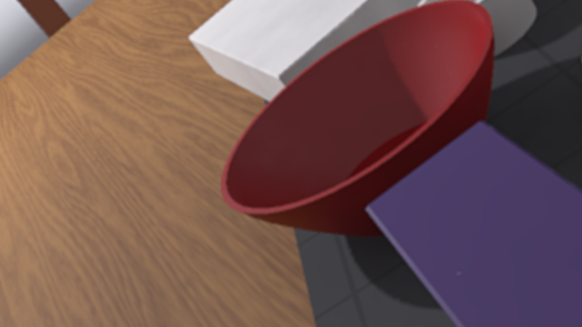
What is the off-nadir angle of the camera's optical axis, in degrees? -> 67
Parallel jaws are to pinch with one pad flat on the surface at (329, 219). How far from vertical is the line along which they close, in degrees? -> 56
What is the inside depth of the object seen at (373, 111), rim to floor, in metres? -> 0.03
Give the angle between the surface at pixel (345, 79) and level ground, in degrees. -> 58
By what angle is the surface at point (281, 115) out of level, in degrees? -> 63
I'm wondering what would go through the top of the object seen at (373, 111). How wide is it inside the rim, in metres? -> 0.09
